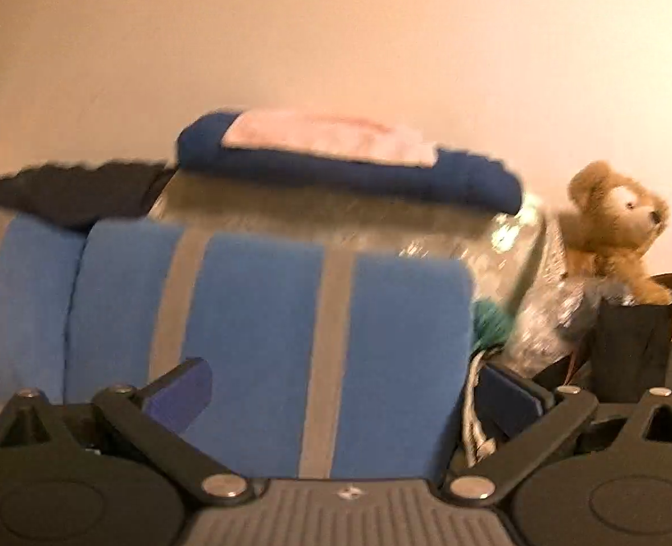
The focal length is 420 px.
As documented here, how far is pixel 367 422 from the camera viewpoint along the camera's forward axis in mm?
506

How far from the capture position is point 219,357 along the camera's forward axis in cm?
50.9

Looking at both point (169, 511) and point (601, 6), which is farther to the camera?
point (601, 6)

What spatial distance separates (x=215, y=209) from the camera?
2.070 feet

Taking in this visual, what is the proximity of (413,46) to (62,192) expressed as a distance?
723 millimetres

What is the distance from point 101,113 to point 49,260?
1.412 ft

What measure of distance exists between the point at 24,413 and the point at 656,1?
1374 millimetres

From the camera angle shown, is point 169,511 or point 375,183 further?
point 375,183

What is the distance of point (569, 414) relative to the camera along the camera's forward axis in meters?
0.076

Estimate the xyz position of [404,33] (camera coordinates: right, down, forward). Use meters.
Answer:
(0.139, -0.493, 0.767)

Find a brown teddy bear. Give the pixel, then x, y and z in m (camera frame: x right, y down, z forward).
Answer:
(618, 218), at (0.513, -0.097, 0.643)

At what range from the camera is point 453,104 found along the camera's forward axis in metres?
0.788

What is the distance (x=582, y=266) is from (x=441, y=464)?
451 mm

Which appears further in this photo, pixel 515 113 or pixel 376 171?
pixel 515 113

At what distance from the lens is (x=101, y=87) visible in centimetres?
78.4

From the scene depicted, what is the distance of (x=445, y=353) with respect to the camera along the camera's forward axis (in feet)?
1.712

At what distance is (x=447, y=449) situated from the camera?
0.511m

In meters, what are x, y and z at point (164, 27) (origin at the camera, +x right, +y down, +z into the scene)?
(-0.384, -0.537, 0.765)
